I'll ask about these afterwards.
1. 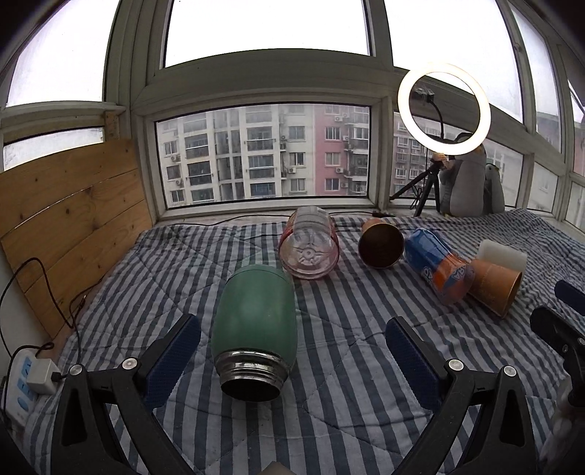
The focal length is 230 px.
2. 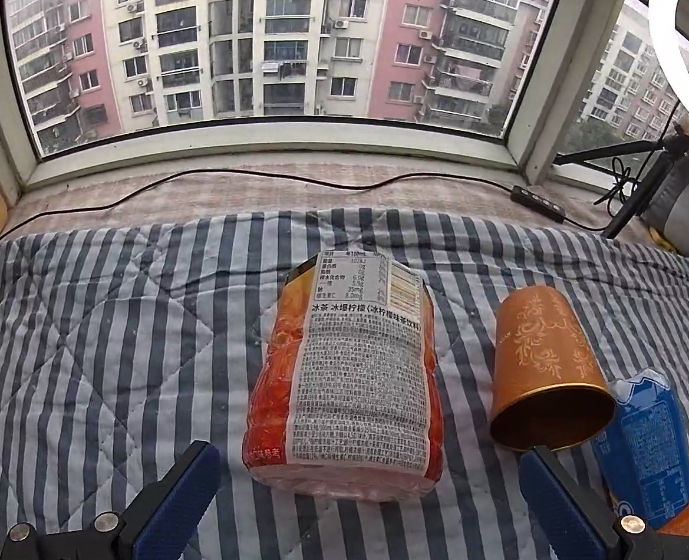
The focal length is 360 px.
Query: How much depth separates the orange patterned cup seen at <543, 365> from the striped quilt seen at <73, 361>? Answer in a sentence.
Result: I'd say 4.1 cm.
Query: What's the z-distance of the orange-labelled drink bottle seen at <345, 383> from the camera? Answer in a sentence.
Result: I'd estimate 12.2 cm.
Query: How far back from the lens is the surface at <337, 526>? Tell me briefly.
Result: Looks like 15.1 cm.
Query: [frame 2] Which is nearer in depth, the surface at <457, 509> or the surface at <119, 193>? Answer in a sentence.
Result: The surface at <457, 509> sits closer.
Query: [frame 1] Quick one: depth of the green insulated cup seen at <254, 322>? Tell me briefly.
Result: About 16.3 cm from the camera.
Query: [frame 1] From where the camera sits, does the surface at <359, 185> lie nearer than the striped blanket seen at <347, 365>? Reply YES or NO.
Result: NO
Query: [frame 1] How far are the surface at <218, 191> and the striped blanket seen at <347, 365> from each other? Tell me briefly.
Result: About 58.7 cm.
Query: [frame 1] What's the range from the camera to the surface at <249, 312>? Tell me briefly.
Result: Roughly 16.9 cm.
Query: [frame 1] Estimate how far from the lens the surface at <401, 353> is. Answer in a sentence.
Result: The depth is 8.8 cm.
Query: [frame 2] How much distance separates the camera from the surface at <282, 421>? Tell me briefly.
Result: Depth: 11.6 cm.
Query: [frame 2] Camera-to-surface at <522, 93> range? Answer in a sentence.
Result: The depth is 37.0 cm.
